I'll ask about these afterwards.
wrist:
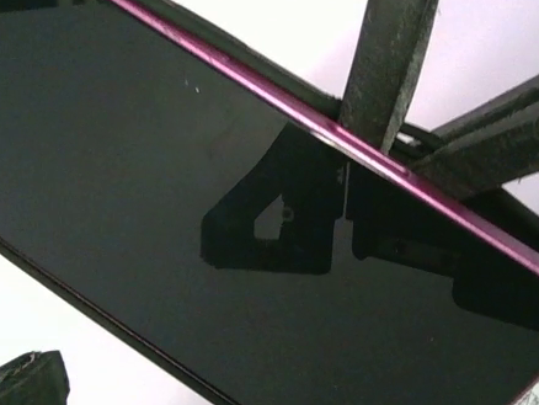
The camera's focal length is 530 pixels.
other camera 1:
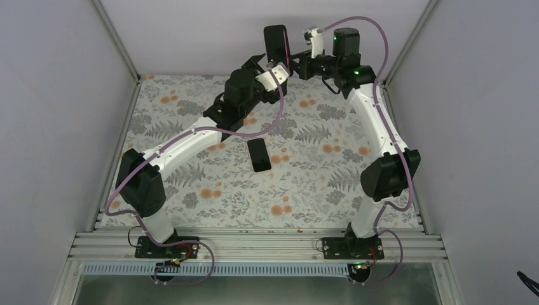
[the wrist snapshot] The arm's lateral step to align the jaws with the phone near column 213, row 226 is 0.9 inches to the left.
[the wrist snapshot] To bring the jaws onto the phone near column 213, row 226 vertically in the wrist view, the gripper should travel 0.7 inches up.
